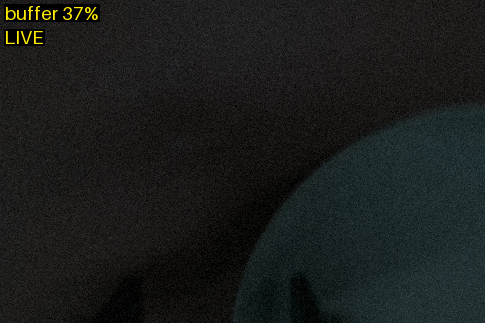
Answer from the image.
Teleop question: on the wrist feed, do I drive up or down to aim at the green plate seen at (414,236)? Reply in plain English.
Up in the wrist-cam view.
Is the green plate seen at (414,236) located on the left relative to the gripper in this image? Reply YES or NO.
NO
